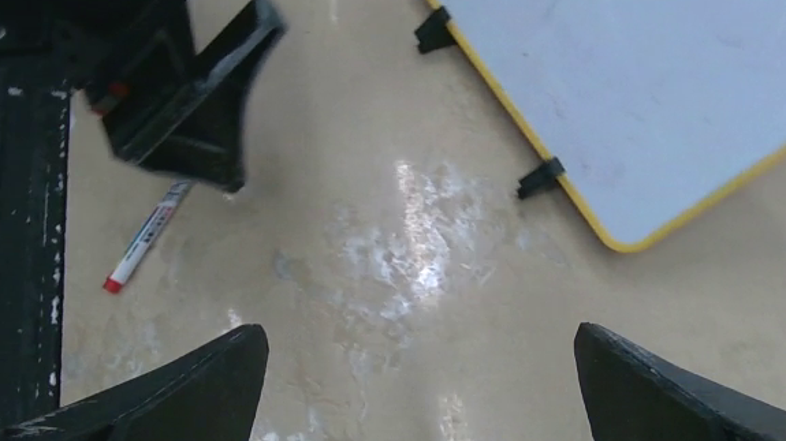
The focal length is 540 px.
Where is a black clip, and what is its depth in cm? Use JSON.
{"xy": [540, 180], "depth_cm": 36.6}
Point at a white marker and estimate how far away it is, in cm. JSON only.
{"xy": [148, 232], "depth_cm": 35.9}
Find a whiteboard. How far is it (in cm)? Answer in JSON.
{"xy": [665, 64], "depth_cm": 34.1}
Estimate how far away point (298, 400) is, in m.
0.334
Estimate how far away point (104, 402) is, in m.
0.086
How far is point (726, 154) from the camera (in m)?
0.324
